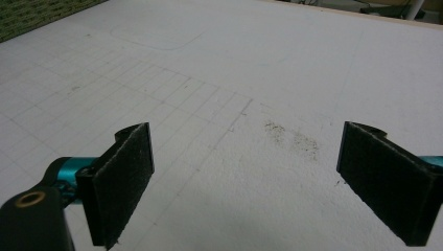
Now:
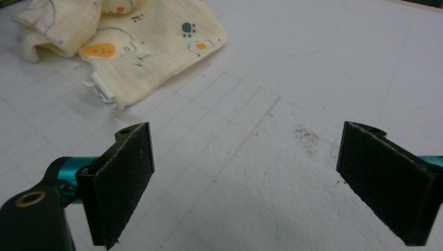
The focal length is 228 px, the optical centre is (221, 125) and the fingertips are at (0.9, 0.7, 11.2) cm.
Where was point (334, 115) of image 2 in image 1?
[298, 110]
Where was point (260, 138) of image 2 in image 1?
[236, 133]
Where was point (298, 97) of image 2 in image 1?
[267, 98]
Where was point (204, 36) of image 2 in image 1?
[184, 54]
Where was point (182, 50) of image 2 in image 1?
[165, 67]
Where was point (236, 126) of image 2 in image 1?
[215, 125]
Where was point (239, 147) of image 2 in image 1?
[218, 142]
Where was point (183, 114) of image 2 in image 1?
[169, 119]
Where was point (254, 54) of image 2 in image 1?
[229, 66]
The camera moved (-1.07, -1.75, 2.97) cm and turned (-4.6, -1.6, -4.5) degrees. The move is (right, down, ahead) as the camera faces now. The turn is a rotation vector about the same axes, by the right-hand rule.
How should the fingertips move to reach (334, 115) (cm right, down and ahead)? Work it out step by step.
In image 1: (298, 110)
Lens distortion: small
With the camera's turn undone = (298, 110) rotated by (4.6, 1.6, 4.5) degrees = (307, 98)
Parallax in x = 307 - 334 = -27 px
Pixels from centre = 307 - 221 = 86 px
Depth = (focal length × move right - pixels from centre × move ahead) / parallax = (228 × (-1.07) - 86 × 2.97) / (-27) = (-243.96 - 255.42) / (-27) = -499.38 / (-27) = 18.5 cm
Right of the camera = (x - centre x) × depth / focal length = (334 - 221) × 18.5 / 228 = 9.2 cm
Down from the camera = (y - centre y) × depth / focal length = (115 - 125) × 18.5 / 228 = -0.8 cm
From the fingertips = (right, down, depth) - fingertips = (9.2, -0.8, 18.5) - (0.9, 0.7, 11.2) = (8.3, -1.5, 7.3) cm
Between the fingers? no
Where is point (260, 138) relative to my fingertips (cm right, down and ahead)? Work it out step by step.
In image 1: (236, 133)
Lens distortion: small
With the camera's turn undone = (236, 133) rotated by (4.6, 1.6, 4.5) degrees = (242, 116)
Parallax in y = 116 - 138 = -22 px
Pixels from centre = 116 - 125 = -9 px
Depth = (focal length × move down - pixels from centre × move ahead) / parallax = (228 × (-1.75) - (-9) × 2.97) / (-22) = (-399 - (-26.73)) / (-22) = -372.27 / (-22) = 16.9 cm
Right of the camera = (x - centre x) × depth / focal length = (260 - 221) × 16.9 / 228 = 2.9 cm
Down from the camera = (y - centre y) × depth / focal length = (138 - 125) × 16.9 / 228 = 1.0 cm
From the fingertips = (right, down, depth) - fingertips = (2.9, 1.0, 16.9) - (0.9, 0.7, 11.2) = (2.0, 0.3, 5.7) cm
Between the fingers? no
